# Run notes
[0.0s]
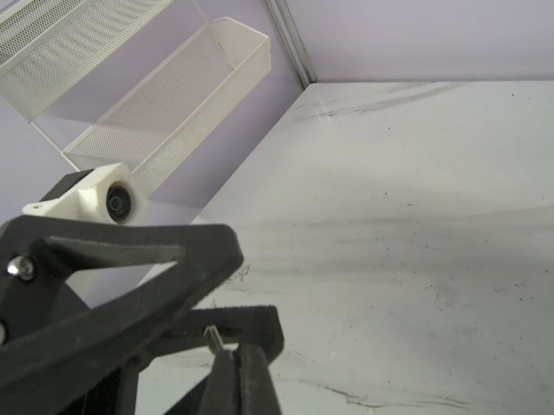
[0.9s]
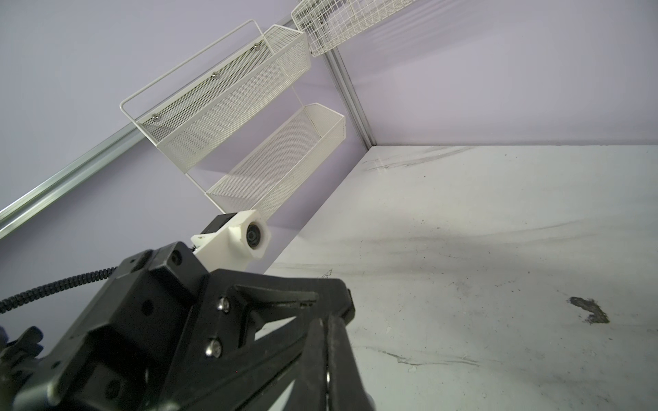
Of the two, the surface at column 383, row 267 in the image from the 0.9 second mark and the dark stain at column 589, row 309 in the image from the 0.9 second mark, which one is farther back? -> the surface at column 383, row 267 in the image from the 0.9 second mark
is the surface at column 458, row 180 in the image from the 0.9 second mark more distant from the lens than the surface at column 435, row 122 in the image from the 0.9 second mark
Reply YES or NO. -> NO
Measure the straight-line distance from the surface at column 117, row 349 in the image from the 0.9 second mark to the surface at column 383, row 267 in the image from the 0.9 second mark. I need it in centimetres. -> 38.9 cm
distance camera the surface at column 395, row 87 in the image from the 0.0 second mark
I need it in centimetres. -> 59.0 cm
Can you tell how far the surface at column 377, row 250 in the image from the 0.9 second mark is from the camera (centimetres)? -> 45.9 cm
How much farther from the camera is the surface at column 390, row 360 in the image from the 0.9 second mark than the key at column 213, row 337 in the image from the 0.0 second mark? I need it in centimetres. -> 19.5 cm
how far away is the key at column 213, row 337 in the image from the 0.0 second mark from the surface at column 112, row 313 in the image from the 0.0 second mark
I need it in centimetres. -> 4.8 cm
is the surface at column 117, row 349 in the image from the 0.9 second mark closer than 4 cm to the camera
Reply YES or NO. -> NO
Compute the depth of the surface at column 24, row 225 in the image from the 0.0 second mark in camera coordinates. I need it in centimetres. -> 10.2 cm
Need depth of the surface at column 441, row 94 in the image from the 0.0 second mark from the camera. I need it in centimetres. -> 53.1 cm
